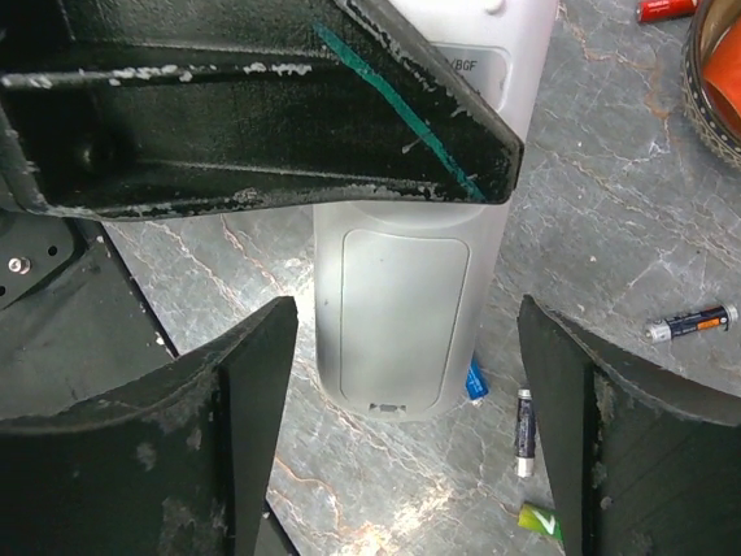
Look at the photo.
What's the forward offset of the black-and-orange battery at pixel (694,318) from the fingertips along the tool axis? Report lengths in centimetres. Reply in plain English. The along-axis distance from the fingertips to the black-and-orange battery at pixel (694,318) works out to 5 centimetres.
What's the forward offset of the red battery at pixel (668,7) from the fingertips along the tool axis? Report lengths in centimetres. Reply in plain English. The along-axis distance from the fingertips to the red battery at pixel (668,7) works out to 19 centimetres.
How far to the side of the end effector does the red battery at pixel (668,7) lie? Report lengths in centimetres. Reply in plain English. To be in line with the red battery at pixel (668,7), the fingertips should slide 14 centimetres right.
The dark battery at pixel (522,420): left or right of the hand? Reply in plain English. Compared with the jaws, the dark battery at pixel (522,420) is off to the right.
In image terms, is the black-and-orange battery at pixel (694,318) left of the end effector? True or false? false
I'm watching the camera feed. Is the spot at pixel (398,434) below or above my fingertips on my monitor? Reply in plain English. The spot at pixel (398,434) appears below the fingertips in the photo.
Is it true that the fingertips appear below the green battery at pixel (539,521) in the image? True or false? False.
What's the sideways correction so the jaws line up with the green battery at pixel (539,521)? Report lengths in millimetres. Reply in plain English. The side offset from the fingertips to the green battery at pixel (539,521) works out to 63 millimetres right.
